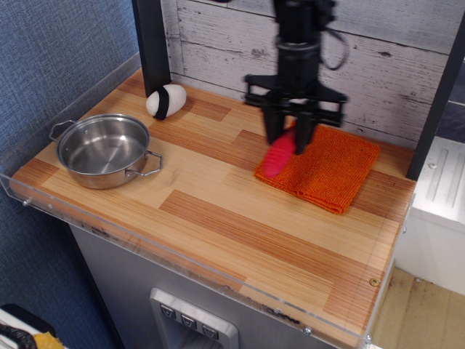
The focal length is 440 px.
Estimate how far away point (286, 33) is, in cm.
38.2
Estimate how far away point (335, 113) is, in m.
0.41
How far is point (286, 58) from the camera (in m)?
0.40
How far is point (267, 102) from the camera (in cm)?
42.8
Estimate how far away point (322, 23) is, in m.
0.37
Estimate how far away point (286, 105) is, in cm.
42.9
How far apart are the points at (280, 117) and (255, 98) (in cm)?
3.3
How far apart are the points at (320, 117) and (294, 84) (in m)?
0.04
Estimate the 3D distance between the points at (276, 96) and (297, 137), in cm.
4.5
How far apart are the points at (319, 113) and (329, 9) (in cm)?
9.1
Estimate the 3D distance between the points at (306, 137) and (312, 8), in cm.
12.0
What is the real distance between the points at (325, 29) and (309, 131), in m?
0.09
